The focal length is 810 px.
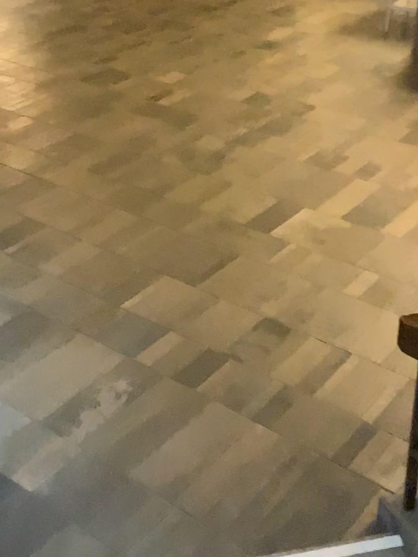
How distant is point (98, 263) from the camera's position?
198 inches

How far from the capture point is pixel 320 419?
380 cm

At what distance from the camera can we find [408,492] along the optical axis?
3.00 meters

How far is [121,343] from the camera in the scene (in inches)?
170

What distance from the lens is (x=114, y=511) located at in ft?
11.0

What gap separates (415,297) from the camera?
4573mm

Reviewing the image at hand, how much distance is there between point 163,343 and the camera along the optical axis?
4.31 metres

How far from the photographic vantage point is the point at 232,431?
3757 mm

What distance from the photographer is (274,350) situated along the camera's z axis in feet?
13.9
